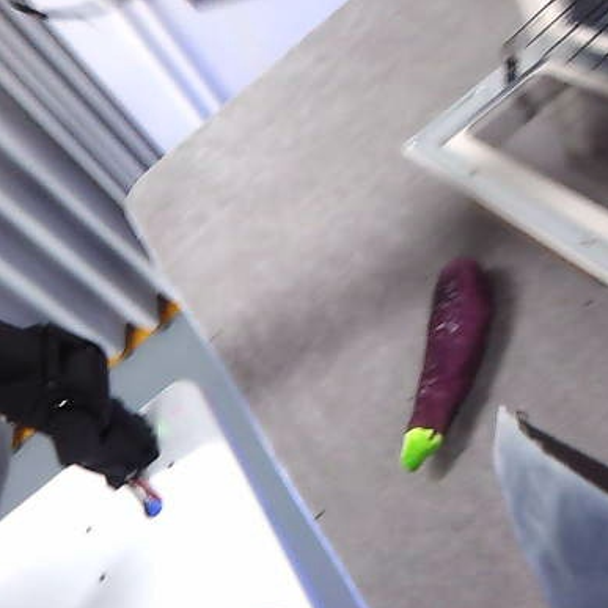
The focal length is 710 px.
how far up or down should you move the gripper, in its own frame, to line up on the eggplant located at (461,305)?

12.0 centimetres down

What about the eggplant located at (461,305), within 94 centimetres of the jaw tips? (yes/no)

yes

